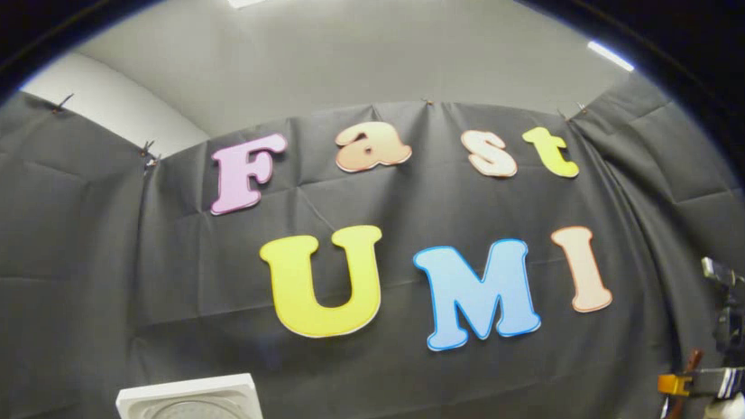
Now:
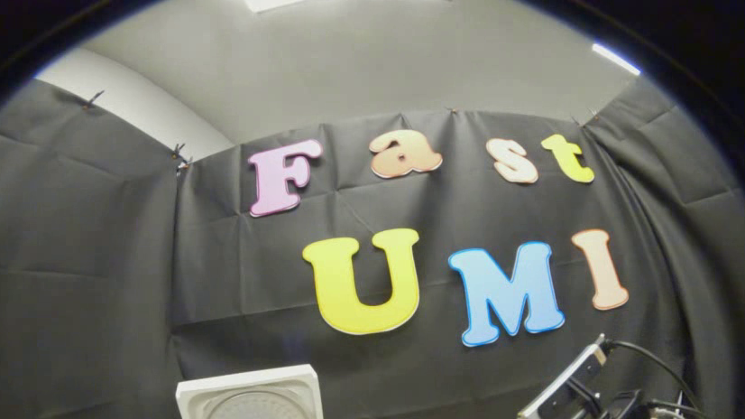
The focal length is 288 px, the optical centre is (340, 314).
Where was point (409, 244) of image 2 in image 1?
[371, 241]
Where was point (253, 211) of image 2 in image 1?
[214, 209]
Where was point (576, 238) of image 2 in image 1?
[556, 236]
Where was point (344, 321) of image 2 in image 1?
[301, 323]
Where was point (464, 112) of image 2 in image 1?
[441, 103]
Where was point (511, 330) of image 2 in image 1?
[482, 334]
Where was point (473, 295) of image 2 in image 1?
[439, 296]
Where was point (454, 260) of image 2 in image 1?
[419, 259]
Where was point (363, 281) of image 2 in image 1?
[321, 281]
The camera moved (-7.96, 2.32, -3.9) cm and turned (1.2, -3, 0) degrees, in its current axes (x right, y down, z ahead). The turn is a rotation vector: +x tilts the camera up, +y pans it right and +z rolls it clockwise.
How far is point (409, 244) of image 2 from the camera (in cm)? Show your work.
Same point in image 1: (371, 241)
Lens distortion: too large to triangulate
Estimated depth ≈ 83.7 cm
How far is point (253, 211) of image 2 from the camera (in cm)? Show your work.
Same point in image 1: (214, 209)
Lens distortion: too large to triangulate
Estimated depth ≈ 95.9 cm
